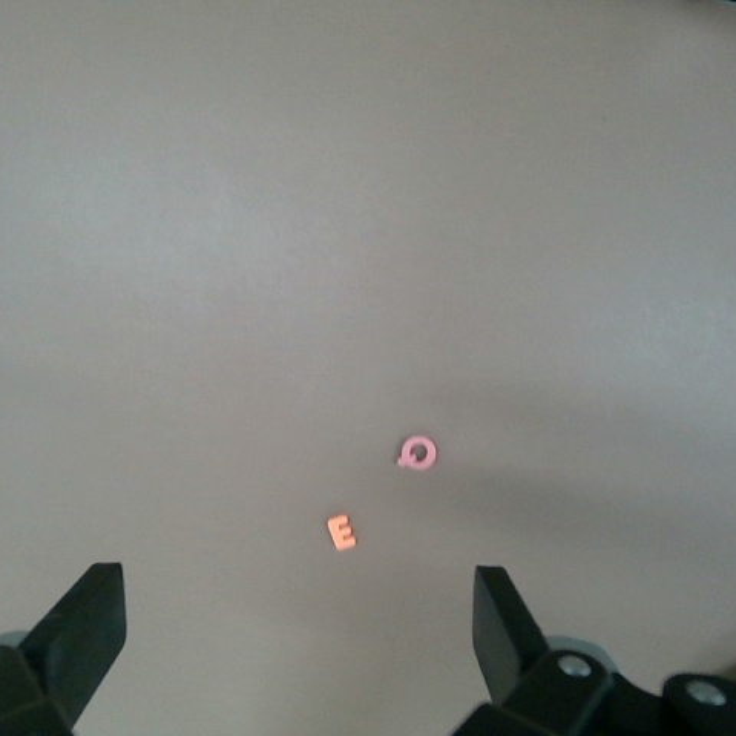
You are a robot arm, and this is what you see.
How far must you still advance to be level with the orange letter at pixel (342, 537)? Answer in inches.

Around 16.6 inches to go.

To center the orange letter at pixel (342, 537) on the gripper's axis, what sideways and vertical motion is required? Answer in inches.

You'd move 0.6 inches to the right and 5.5 inches down.

